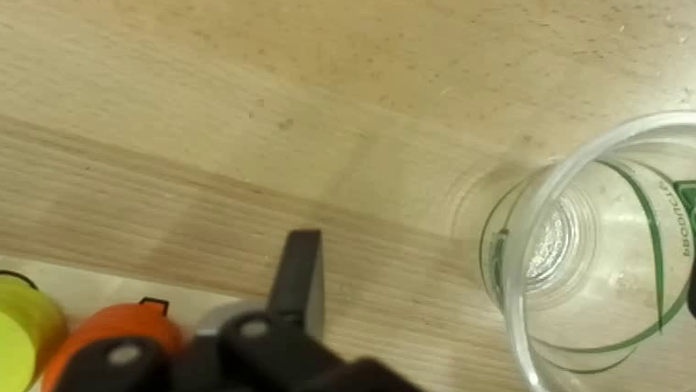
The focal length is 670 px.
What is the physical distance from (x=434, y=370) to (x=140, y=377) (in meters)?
0.202

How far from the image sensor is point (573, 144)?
0.283 metres

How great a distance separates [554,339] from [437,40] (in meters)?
0.138

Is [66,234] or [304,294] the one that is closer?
[304,294]

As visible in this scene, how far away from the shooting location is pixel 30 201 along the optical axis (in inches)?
10.14

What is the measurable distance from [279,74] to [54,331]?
0.122m

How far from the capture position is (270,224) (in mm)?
269

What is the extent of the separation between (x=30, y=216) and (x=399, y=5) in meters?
0.159

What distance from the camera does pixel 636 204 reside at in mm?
276

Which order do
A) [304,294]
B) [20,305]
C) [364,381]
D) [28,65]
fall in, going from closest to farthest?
[364,381] → [304,294] → [20,305] → [28,65]

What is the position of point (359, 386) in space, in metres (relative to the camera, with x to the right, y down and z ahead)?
(0.002, 0.025, 0.087)

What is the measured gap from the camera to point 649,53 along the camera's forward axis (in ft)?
0.933

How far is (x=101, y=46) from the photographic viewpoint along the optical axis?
0.256 m

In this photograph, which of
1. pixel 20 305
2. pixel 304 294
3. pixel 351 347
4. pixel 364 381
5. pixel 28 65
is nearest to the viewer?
pixel 364 381

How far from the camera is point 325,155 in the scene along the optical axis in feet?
0.886

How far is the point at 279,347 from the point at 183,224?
0.170 metres

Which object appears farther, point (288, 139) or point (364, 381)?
point (288, 139)

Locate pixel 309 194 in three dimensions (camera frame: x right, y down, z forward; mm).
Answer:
(-15, 0, 270)

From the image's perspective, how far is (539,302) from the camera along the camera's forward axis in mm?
286

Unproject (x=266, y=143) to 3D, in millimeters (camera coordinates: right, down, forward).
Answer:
(-31, -20, 267)

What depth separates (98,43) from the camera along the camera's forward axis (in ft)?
0.840

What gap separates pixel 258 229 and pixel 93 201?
2.40 inches

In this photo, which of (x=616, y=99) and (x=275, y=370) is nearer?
(x=275, y=370)
